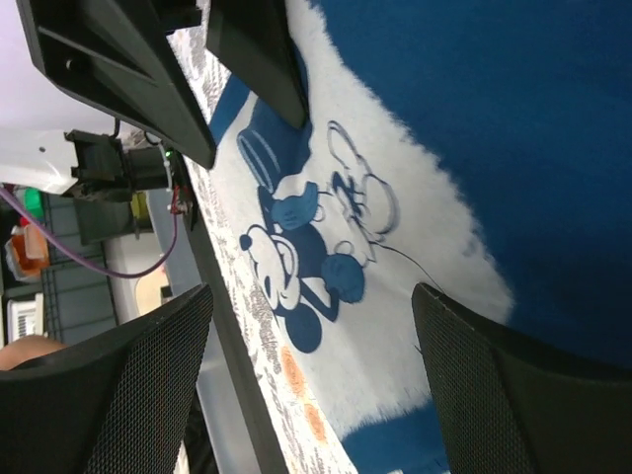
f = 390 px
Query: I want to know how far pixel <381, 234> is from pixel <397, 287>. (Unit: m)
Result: 0.021 m
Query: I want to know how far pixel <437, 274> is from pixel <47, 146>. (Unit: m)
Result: 0.484 m
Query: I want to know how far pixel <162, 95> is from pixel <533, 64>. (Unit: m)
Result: 0.124 m
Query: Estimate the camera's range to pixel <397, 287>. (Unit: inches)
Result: 5.8 in
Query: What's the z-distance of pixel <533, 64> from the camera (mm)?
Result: 89 mm
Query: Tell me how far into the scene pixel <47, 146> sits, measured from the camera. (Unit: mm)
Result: 441 mm
